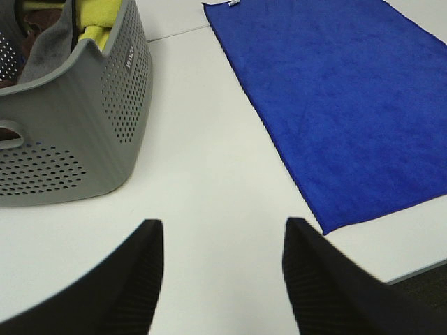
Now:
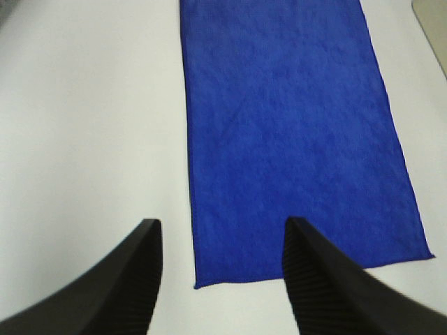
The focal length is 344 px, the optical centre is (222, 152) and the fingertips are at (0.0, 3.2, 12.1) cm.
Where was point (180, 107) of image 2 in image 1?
[260, 129]
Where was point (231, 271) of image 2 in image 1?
[349, 215]
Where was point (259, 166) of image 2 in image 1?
[340, 139]
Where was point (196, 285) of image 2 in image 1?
[324, 232]
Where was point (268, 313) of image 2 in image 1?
[401, 237]
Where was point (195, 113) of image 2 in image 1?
[272, 127]
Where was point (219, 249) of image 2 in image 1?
[331, 203]
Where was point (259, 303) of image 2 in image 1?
[388, 232]
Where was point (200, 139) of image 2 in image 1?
[283, 140]
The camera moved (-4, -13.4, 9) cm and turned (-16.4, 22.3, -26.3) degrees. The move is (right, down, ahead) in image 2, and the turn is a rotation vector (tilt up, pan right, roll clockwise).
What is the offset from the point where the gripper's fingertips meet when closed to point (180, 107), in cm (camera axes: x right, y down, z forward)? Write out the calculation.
Same point in image 1: (260, 129)
Lens distortion: small
With the camera's turn undone = (260, 129) rotated by (16.4, -22.3, 26.3) degrees = (157, 15)
Parallax in y = 15 - 107 = -92 px
Pixels from centre = 15 - 152 = -137 px
Depth = (focal length × move down - pixels from centre × move ahead) / parallax = (344 × (-13.4) - (-137) × 9) / (-92) = (-4609.6 - (-1233)) / (-92) = -3376.6 / (-92) = 36.7 cm
Right of the camera = (x - centre x) × depth / focal length = (180 - 222) × 36.7 / 344 = -4.5 cm
Down from the camera = (y - centre y) × depth / focal length = (107 - 152) × 36.7 / 344 = -4.8 cm
From the fingertips = (right, down, depth) - fingertips = (-4.5, -4.8, 36.7) - (0.0, 3.2, 12.1) = (-4.5, -8.0, 24.6) cm
Between the fingers? no
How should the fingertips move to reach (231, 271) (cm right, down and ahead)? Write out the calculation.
Same point in image 1: (349, 215)
Lens distortion: small
With the camera's turn undone = (349, 215) rotated by (16.4, -22.3, 26.3) degrees = (196, 134)
Parallax in y = 134 - 271 = -137 px
Pixels from centre = 134 - 152 = -18 px
Depth = (focal length × move down - pixels from centre × move ahead) / parallax = (344 × (-13.4) - (-18) × 9) / (-137) = (-4609.6 - (-162)) / (-137) = -4447.6 / (-137) = 32.5 cm
Right of the camera = (x - centre x) × depth / focal length = (231 - 222) × 32.5 / 344 = 0.9 cm
Down from the camera = (y - centre y) × depth / focal length = (271 - 152) × 32.5 / 344 = 11.2 cm
From the fingertips = (right, down, depth) - fingertips = (0.9, 11.2, 32.5) - (0.0, 3.2, 12.1) = (0.9, 8.0, 20.4) cm
Between the fingers? no
